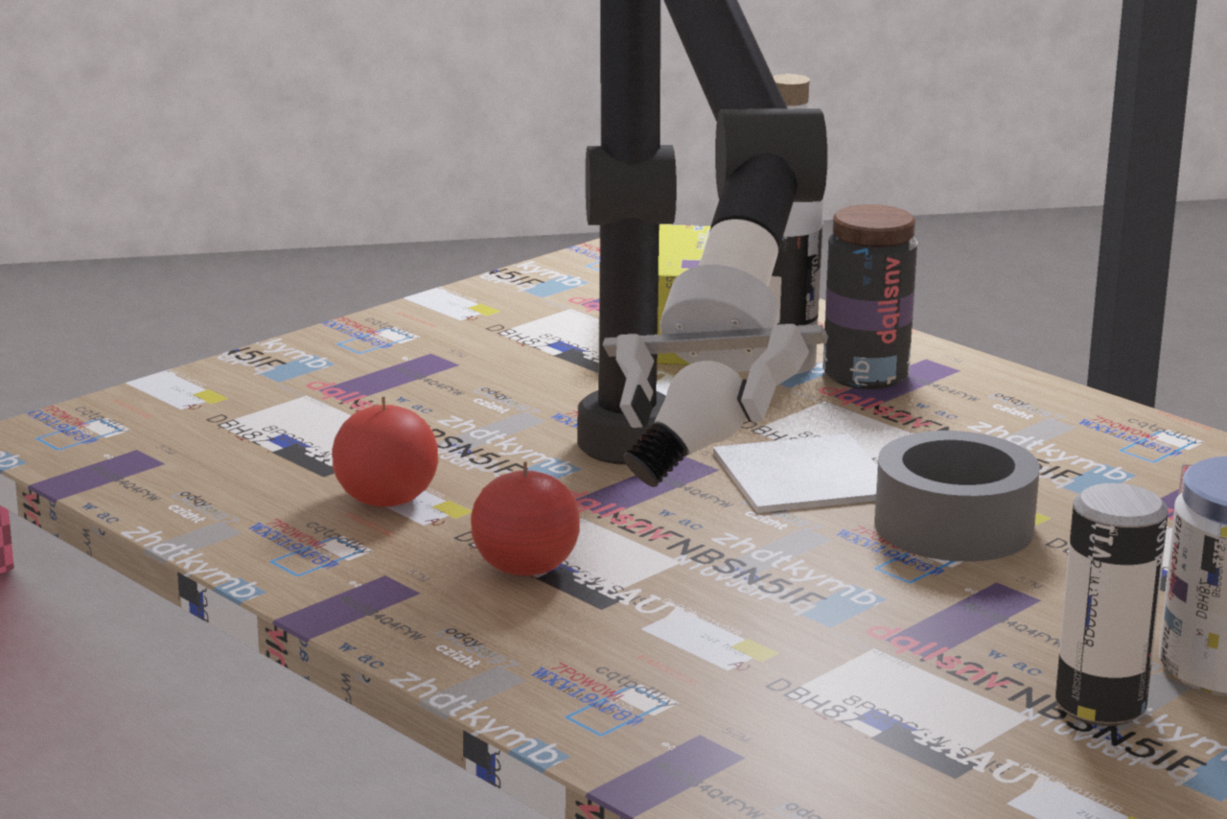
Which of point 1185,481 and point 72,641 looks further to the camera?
point 72,641

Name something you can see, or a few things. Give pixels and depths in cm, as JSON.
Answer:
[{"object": "bulb", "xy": [688, 420], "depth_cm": 128.9}, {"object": "jar", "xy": [869, 296], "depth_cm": 183.0}]

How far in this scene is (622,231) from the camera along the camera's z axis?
167.2 cm

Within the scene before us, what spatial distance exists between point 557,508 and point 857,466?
0.279 metres

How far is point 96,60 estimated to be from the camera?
13.355 feet

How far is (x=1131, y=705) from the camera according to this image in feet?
4.541

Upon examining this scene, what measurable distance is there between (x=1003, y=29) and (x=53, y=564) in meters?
2.115

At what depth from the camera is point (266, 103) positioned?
4156mm

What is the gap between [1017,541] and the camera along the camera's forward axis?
1.598 meters

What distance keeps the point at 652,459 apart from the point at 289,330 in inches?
104.82

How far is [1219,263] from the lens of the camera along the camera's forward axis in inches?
167.06

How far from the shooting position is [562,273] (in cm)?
210.7

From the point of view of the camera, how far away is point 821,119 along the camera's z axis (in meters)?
1.410

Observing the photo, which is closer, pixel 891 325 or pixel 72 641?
pixel 891 325

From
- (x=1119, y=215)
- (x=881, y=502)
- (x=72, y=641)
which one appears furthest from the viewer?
(x=1119, y=215)

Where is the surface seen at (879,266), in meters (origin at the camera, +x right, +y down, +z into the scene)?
(0.202, -0.109, 1.820)

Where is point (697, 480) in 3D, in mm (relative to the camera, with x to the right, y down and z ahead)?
(59, 51, 1703)

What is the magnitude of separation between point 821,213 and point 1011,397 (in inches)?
8.04
